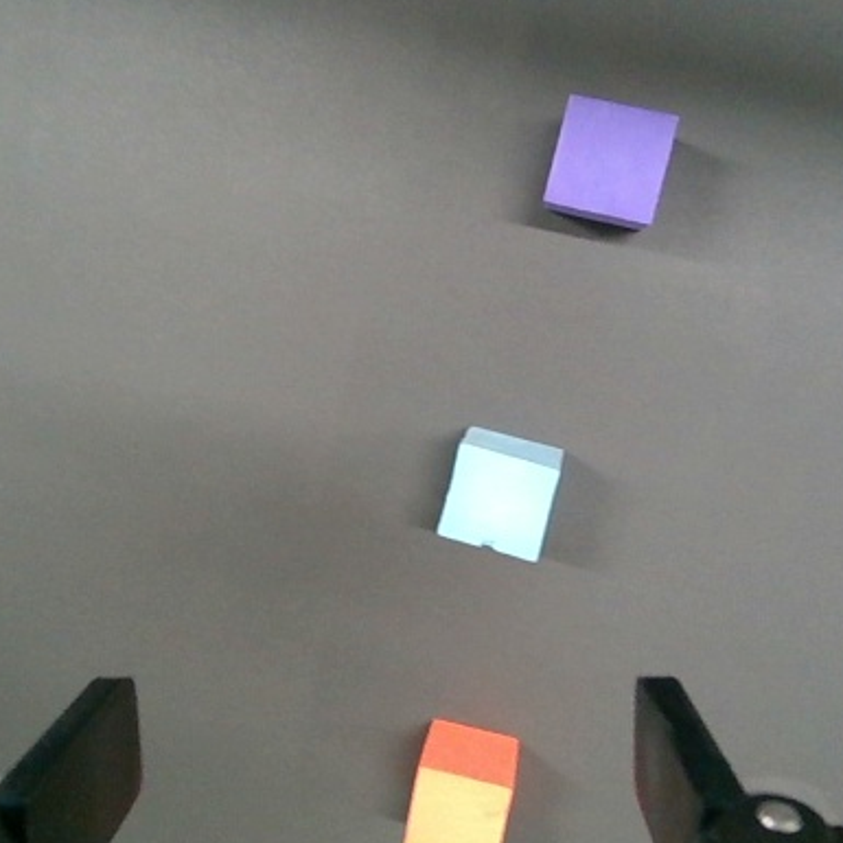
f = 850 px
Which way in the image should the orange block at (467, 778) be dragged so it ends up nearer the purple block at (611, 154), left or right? right
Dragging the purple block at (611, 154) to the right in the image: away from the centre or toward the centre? away from the centre
